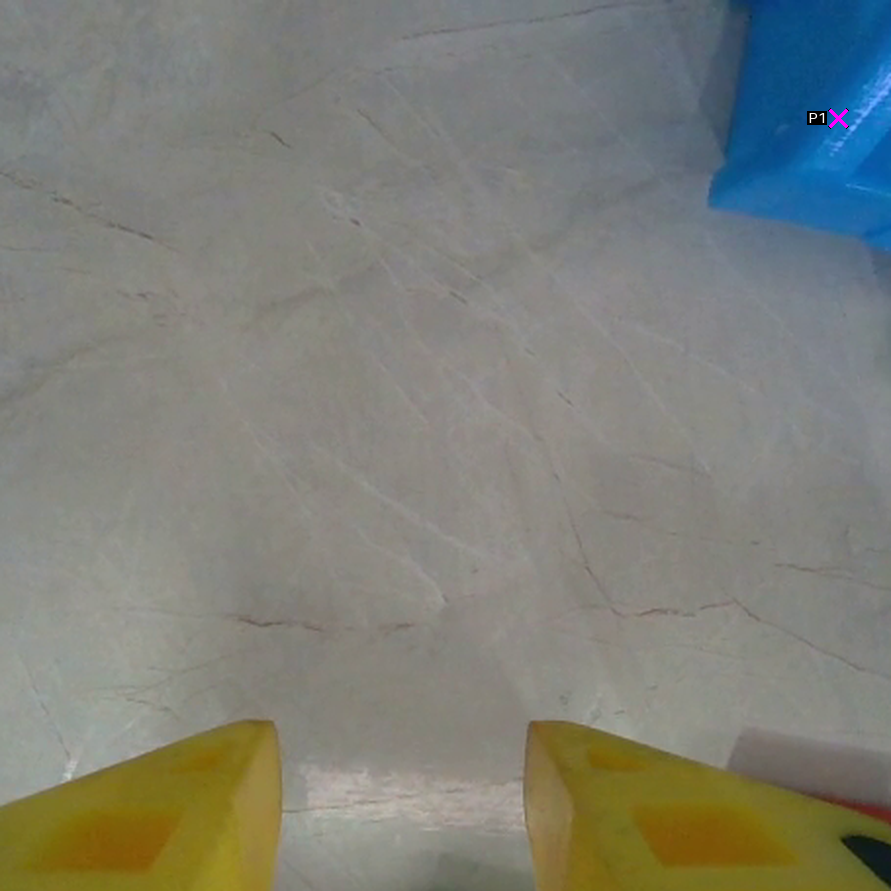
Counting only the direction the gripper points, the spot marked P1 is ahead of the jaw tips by 84 mm.
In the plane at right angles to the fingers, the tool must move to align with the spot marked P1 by 80 mm right and 70 mm up.
